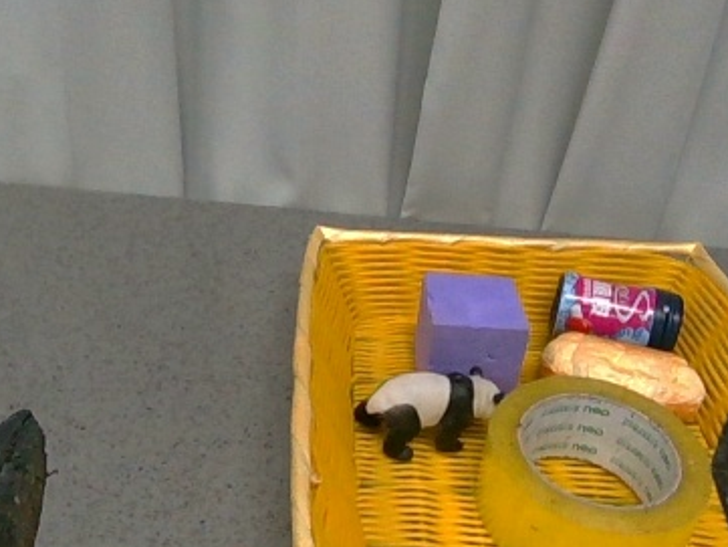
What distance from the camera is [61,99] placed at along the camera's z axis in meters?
0.681

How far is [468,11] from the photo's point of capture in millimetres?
618

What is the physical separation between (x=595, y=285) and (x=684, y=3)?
0.752 feet

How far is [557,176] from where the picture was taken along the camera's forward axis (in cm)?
71.1

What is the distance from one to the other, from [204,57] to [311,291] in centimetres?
27.0

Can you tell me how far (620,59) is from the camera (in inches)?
25.09

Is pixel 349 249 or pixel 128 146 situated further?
pixel 128 146

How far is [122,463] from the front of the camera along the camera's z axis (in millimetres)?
448

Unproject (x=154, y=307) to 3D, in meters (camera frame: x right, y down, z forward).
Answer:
(-0.154, 0.025, 0.580)

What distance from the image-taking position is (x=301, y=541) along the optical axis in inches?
13.18

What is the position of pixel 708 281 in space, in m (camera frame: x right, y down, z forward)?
(0.235, 0.006, 0.570)

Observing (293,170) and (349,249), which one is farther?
(293,170)

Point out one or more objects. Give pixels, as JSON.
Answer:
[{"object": "tape", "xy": [595, 483]}]

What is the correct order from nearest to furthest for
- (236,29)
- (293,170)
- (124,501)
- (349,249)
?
(124,501) < (349,249) < (236,29) < (293,170)

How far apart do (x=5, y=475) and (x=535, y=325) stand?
533 mm

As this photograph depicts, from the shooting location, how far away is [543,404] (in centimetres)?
45.2

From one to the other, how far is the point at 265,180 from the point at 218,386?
0.258 m

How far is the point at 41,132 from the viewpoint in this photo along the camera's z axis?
0.698 m
